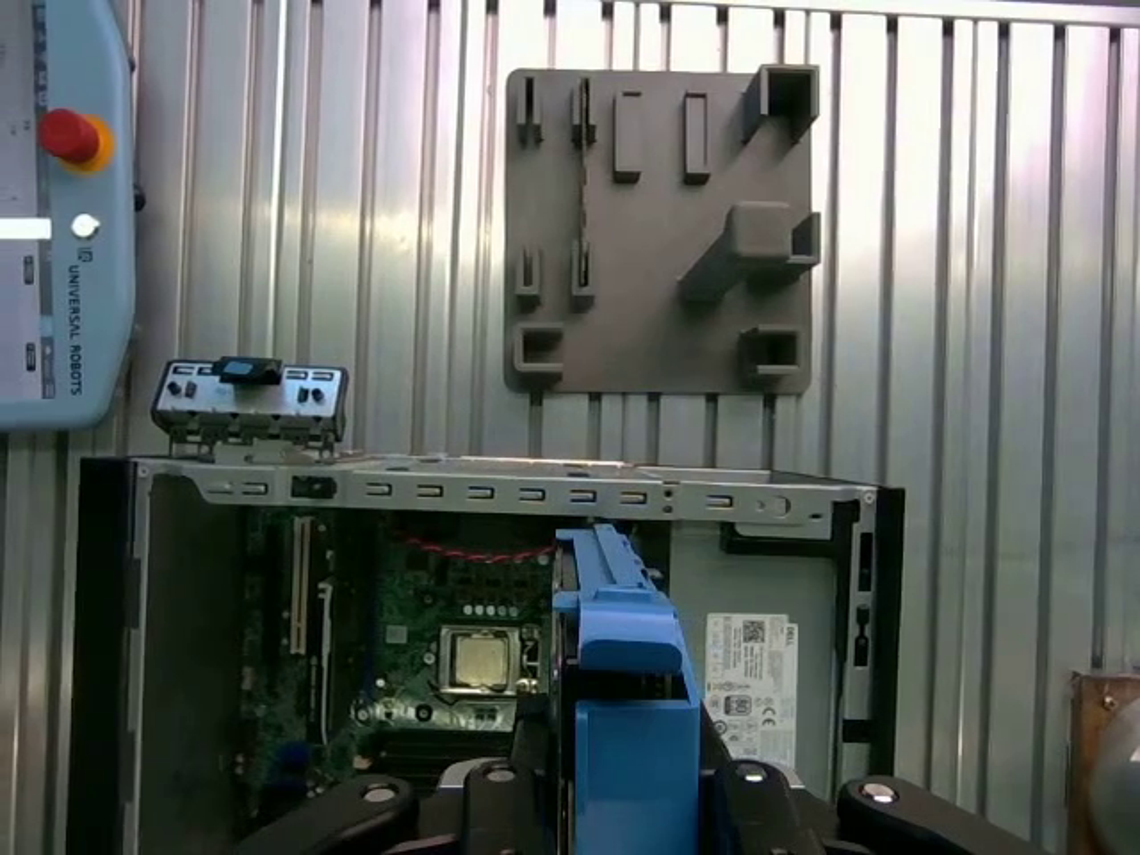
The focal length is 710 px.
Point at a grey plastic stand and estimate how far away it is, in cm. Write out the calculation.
Pixel: (663, 227)
Opposite edges: (661, 73), (661, 392)
Apparent size = 392 - 73 = 319 px
Real size ~ 21.4 cm
Depth = focal length * real size / apparent size = 710 * 21.4 / 319 = 47.6 cm
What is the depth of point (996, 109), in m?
0.49
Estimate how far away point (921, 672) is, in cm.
48.5
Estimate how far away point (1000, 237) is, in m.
0.49
